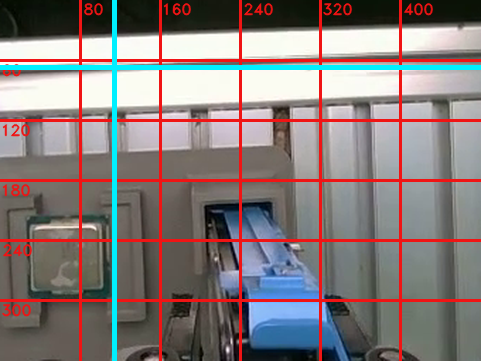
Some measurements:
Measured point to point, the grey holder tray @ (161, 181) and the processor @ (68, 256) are 0.053m apart.
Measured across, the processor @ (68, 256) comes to 0.036m.
